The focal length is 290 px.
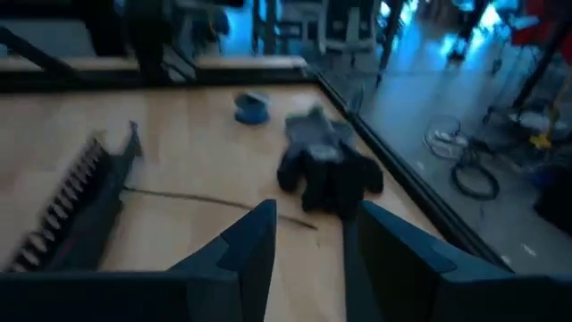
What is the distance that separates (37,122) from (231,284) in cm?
58.2

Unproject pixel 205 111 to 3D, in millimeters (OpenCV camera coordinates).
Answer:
(-162, -98, 560)

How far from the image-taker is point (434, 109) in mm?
2544

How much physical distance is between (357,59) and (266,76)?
267.2 cm

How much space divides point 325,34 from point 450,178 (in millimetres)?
1394

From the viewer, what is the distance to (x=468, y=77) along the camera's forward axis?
3.336 m

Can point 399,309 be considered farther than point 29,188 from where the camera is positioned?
No

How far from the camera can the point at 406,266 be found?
2.73 inches

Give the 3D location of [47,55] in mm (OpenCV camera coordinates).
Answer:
(-435, -191, 517)

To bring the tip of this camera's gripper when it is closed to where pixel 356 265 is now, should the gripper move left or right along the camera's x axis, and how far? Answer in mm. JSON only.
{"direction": "right", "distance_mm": 64}

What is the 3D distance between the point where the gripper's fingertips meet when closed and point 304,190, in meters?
0.271

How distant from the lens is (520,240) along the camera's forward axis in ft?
4.684

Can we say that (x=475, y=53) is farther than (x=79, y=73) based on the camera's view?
Yes

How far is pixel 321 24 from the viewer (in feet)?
7.289

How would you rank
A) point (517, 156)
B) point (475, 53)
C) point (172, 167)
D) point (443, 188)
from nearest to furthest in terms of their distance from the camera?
point (172, 167), point (443, 188), point (517, 156), point (475, 53)

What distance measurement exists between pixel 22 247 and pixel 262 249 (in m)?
0.302

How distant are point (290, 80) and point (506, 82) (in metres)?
3.483

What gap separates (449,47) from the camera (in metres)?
4.104

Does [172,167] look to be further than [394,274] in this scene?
Yes

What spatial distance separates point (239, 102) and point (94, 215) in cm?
30.3

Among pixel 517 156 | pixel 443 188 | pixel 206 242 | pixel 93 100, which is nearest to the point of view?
pixel 206 242

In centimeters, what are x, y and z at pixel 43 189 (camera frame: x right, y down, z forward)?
(-31.1, 3.4, 36.4)

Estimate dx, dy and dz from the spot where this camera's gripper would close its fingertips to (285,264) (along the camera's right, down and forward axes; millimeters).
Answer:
(-15, 94, 211)

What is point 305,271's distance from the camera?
31.5 centimetres

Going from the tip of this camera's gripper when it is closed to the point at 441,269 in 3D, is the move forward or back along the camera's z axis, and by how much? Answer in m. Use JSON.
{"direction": "back", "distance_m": 0.050}

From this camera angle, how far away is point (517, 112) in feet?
7.204

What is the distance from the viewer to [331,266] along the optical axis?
0.324 metres
